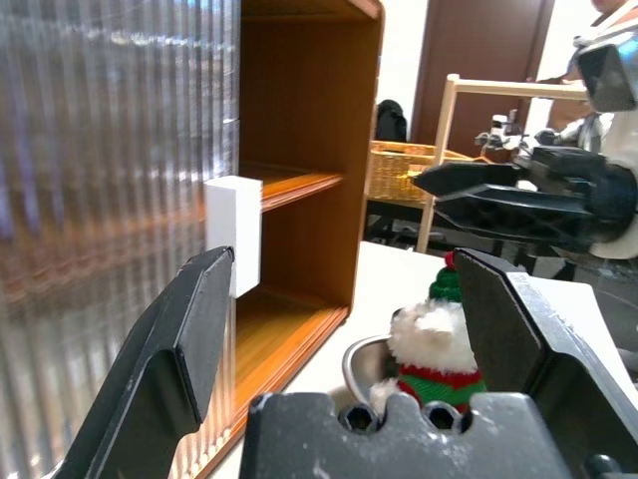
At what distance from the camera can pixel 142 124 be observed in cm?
15.5

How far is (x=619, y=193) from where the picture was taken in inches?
7.15

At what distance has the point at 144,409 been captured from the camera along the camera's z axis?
2.53 inches

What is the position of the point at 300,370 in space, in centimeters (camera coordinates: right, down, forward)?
(-1.8, 12.5, 37.3)

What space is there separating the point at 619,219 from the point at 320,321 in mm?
307

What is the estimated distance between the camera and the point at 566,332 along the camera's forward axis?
7.1 cm

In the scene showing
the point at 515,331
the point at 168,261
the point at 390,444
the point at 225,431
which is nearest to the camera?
the point at 390,444

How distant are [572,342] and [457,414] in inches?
0.99

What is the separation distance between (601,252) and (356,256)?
0.921 ft

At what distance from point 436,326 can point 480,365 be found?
179 millimetres

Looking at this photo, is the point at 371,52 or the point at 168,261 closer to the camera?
the point at 168,261

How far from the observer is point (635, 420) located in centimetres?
6.0

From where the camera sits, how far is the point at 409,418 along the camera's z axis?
0.199ft

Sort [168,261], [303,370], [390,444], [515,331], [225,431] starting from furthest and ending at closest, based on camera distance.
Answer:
[303,370] → [225,431] → [168,261] → [515,331] → [390,444]

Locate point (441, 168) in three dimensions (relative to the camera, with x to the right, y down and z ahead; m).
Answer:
(0.073, -0.044, 0.237)

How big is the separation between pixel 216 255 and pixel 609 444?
88 mm

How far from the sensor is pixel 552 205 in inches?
7.09

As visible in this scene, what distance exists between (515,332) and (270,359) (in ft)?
1.015

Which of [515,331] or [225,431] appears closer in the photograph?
[515,331]

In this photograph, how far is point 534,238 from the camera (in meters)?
0.186

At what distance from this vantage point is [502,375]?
0.082 m

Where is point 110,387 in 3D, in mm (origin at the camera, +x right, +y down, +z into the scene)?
(-35, 24, 64)

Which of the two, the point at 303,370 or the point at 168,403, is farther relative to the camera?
the point at 303,370
